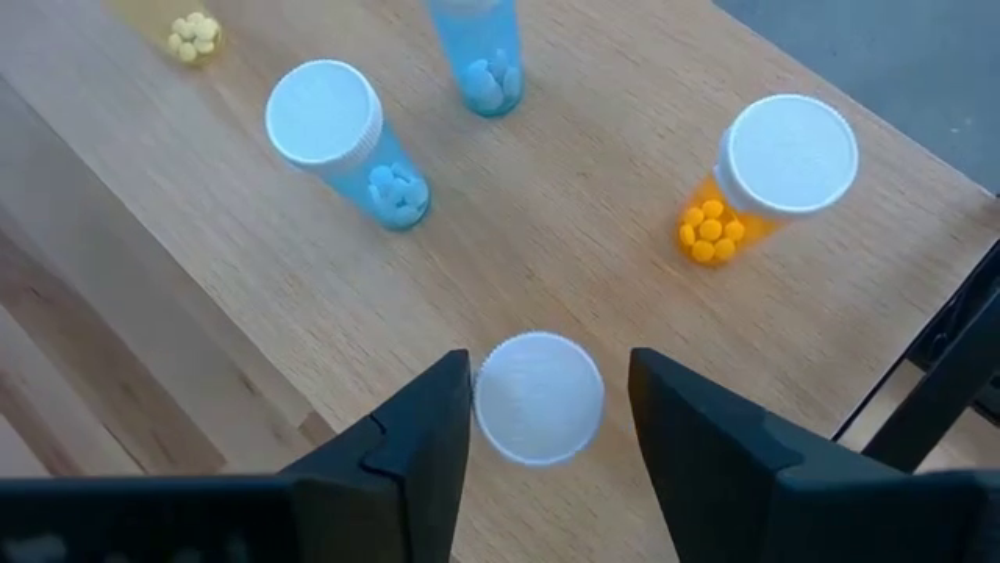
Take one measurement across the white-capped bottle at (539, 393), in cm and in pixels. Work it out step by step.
True size ≈ 2.6 cm
Edge pixels: (539, 332), (539, 466)
Size in the image = 466 - 332 = 134 px
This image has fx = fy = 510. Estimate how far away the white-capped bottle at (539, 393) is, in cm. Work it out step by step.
Depth = focal length * true size / size in the image = 510 * 2.6 / 134 = 9.9 cm
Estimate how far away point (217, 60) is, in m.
0.20
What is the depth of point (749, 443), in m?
0.07
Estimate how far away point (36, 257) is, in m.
0.35
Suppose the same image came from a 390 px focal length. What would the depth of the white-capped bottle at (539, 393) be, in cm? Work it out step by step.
Depth = focal length * true size / size in the image = 390 * 2.6 / 134 = 7.6 cm
